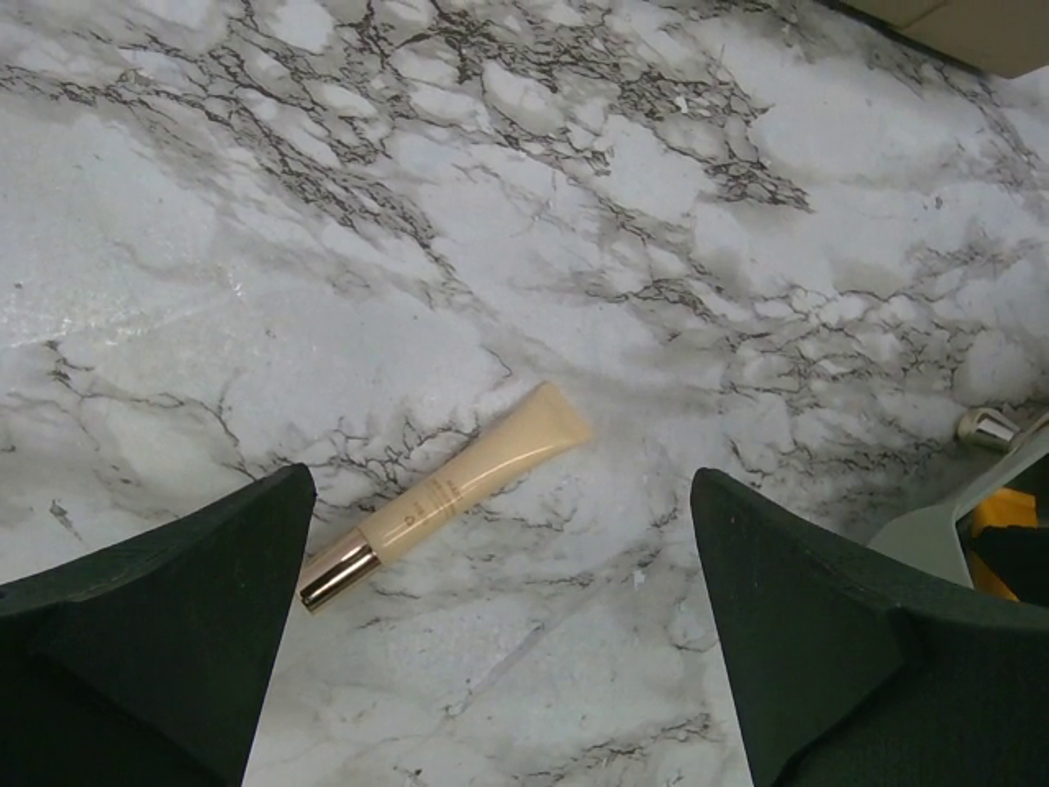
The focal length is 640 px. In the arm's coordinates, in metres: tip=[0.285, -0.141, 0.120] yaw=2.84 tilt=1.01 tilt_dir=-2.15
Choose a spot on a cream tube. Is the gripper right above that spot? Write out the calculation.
Cream tube: pixel (544, 427)
Going straight down, the gripper lands at: (400, 470)
Gap right in the image ≈ 0.055 m
Gap up in the image ≈ 0.017 m
Image right, in the arm's axes = (cos(yaw), sin(yaw)) = (cos(2.84), sin(2.84)) = (-0.955, 0.297)
Image up, in the arm's axes = (-sin(yaw), cos(yaw)) = (-0.297, -0.955)
Move = gap right * image right + gap up * image up = 0.055 * (-0.955, 0.297) + 0.017 * (-0.297, -0.955) = (-0.058, 0.000) m
Goal = tip + move = (0.285, -0.141) + (-0.058, 0.000) = (0.227, -0.141) m
Distance to move = sqrt((-0.058)^2 + 0.000^2) = 0.058 m
Lined up (within 0.02 m)? 0.058 >= 0.02, so no
